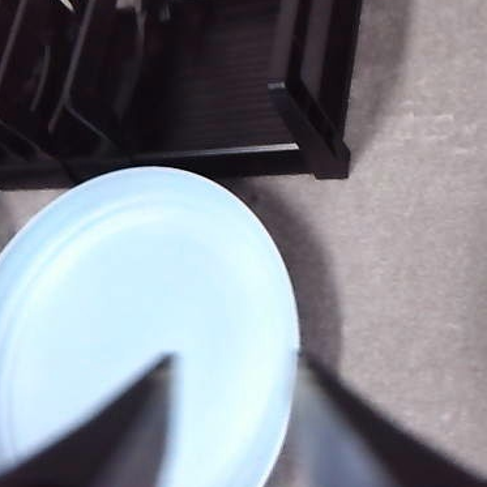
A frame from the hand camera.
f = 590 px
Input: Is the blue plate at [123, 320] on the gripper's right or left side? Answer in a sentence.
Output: The blue plate at [123, 320] is positioned to the gripper's left.
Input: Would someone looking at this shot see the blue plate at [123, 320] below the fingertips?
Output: No.
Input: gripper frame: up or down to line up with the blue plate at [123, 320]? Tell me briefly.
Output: Move the gripper down.
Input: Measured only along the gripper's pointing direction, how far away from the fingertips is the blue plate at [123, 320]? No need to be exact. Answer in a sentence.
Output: The along-axis distance from the fingertips to the blue plate at [123, 320] works out to 18 centimeters.
